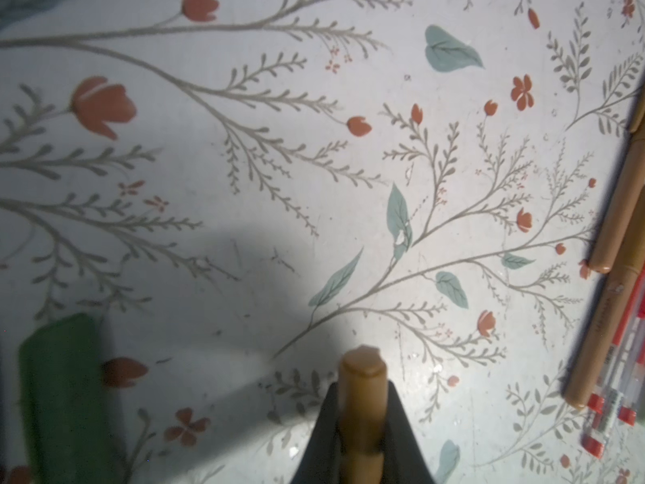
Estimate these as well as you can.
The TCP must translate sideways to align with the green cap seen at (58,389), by 7.7 cm to the left.
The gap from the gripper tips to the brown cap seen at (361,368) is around 3.3 cm.
